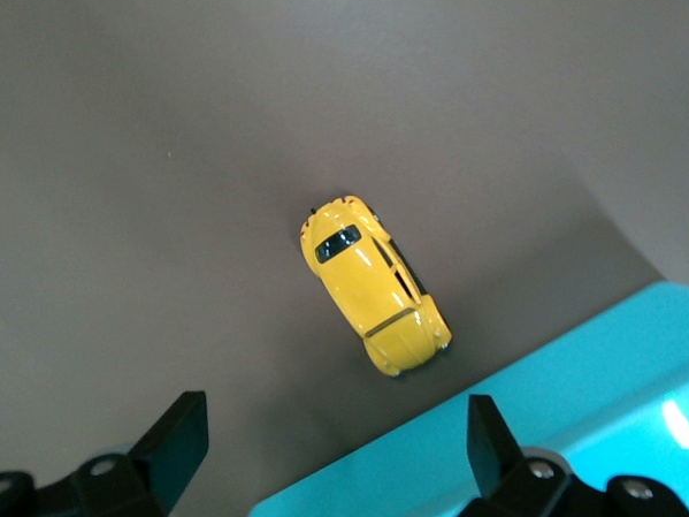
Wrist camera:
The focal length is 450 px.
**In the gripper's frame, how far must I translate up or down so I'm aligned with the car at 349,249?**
4.8 cm up

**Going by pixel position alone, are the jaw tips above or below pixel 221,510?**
above

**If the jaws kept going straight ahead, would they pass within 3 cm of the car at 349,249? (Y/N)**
N

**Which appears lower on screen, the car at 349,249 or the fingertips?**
the fingertips

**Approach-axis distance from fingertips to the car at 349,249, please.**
7.4 cm

